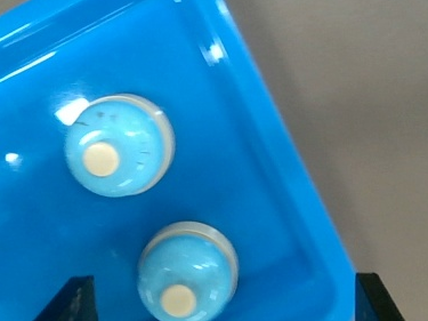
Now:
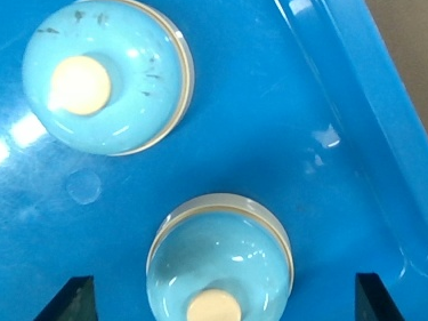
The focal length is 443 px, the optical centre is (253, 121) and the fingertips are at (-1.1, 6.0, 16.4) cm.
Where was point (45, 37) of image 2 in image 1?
[79, 127]
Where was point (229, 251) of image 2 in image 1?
[192, 261]
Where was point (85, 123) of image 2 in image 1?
[102, 181]
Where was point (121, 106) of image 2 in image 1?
[124, 170]
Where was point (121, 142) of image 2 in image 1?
[124, 190]
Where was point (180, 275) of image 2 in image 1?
[159, 275]
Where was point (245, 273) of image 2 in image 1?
[201, 276]
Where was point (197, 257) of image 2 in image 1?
[171, 264]
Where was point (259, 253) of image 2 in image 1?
[211, 263]
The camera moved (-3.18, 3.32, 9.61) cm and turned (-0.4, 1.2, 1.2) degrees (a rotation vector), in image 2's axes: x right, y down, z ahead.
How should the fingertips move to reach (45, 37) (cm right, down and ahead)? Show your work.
Match in image 1: (79, 127)
Lens distortion: small
With the camera's turn undone = (79, 127) rotated by (0.4, -1.2, -1.2) degrees = (68, 128)
Parallax in y = 128 − 37 = 91 px
Pixels from centre = 128 − 121 = 7 px
Depth = (focal length × move down − pixels from centre × move ahead) ÷ parallax = (443 × 3.32 − 7 × 9.61) ÷ 91 = (1470.76 − 67.27) ÷ 91 = 1403.49 ÷ 91 = 15.4 cm
Right of the camera = (x − centre x) × depth ÷ focal length = (45 − 253) × 15.4 ÷ 443 = -7.2 cm
Down from the camera = (y − centre y) × depth ÷ focal length = (37 − 121) × 15.4 ÷ 443 = -2.9 cm
Offset = (right, down, depth) − fingertips = (-7.2, -2.9, 15.4) − (-1.1, 6.0, 16.4) = (-6.1, -8.9, -1.0) cm
Would the fingertips close on that exact spot? no
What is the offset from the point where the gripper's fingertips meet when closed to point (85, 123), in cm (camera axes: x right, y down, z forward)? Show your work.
Match in image 1: (102, 181)
Lens distortion: small
With the camera's turn undone = (102, 181) rotated by (0.4, -1.2, -1.2) degrees = (93, 182)
Parallax in y = 182 − 123 = 59 px
Pixels from centre = 182 − 121 = 61 px
Depth = (focal length × move down − pixels from centre × move ahead) ÷ parallax = (443 × 3.32 − 61 × 9.61) ÷ 59 = (1470.76 − 586.21) ÷ 59 = 884.55 ÷ 59 = 15.0 cm
Right of the camera = (x − centre x) × depth ÷ focal length = (85 − 253) × 15.0 ÷ 443 = -5.7 cm
Down from the camera = (y − centre y) × depth ÷ focal length = (123 − 121) × 15.0 ÷ 443 = 0.1 cm
Offset = (right, down, depth) − fingertips = (-5.7, 0.1, 15.0) − (-1.1, 6.0, 16.4) = (-4.6, -5.9, -1.4) cm
Would the fingertips close on that exact spot? no
